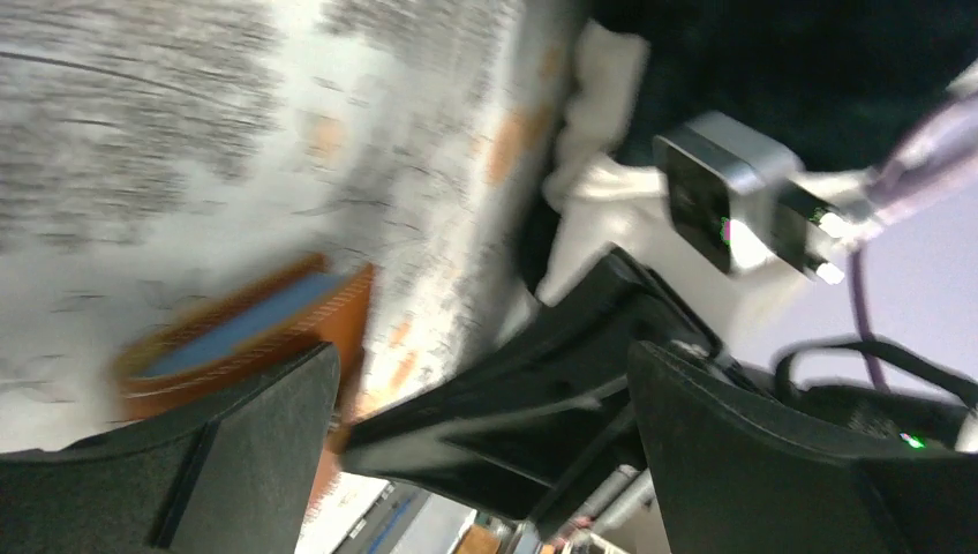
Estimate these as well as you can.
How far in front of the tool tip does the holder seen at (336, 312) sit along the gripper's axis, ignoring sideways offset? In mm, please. Roughly 6 mm ahead of the tips.
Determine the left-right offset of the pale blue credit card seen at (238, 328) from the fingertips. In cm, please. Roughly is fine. Best guess: 7 cm to the left.
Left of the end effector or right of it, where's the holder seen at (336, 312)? Left, I think.
